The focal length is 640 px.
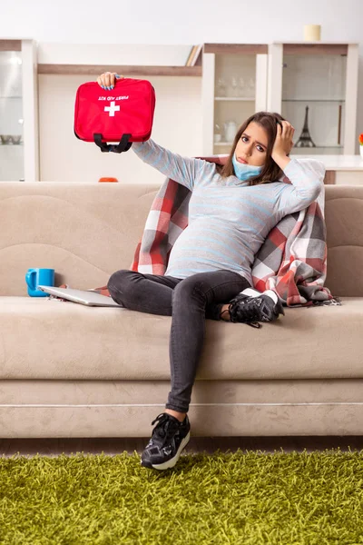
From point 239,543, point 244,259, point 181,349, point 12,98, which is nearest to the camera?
point 239,543

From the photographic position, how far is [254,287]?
1987mm

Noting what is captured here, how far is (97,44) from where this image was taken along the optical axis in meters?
4.94

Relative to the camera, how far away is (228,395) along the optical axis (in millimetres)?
1648

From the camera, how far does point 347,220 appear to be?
2254 millimetres

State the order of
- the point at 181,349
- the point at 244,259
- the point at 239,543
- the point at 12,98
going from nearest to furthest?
the point at 239,543
the point at 181,349
the point at 244,259
the point at 12,98

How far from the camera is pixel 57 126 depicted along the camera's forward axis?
5.01 meters

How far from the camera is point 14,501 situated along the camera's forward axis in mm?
1358

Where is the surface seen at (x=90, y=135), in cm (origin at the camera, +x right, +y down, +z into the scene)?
(-29, -44, 205)

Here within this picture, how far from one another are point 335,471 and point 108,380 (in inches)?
23.7

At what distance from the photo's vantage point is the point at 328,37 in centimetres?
507

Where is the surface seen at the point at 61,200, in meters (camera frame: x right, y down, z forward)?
(-0.42, -0.25, 2.25)

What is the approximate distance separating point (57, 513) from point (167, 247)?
104 centimetres

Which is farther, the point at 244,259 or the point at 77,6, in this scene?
the point at 77,6

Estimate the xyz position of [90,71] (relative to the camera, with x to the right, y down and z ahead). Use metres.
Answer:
(-0.70, -1.54, 4.91)

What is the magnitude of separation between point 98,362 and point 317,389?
0.57 meters

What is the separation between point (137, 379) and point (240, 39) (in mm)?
4059

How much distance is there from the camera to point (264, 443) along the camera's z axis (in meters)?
1.80

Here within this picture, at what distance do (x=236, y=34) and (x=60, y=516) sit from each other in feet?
14.7

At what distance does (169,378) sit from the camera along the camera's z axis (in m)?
1.63

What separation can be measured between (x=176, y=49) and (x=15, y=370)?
3.86 metres

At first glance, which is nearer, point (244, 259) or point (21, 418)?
point (21, 418)

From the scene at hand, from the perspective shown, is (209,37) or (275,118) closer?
(275,118)
